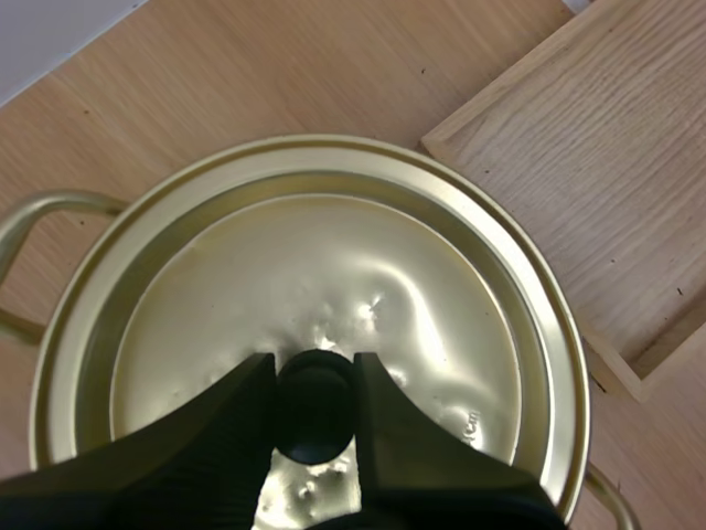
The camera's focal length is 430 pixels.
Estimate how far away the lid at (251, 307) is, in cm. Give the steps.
Actual span ≈ 16.6 cm
Edge pixels: (67, 289), (579, 340)
Apparent span = √((579 - 67)² + (340 - 289)²) = 515 px
Distance from the camera = focal length · actual span / apparent span = 430 · 16.6 / 515 = 13.9 cm
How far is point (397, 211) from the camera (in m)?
0.14
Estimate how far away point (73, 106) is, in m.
0.21
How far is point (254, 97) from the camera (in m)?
0.22
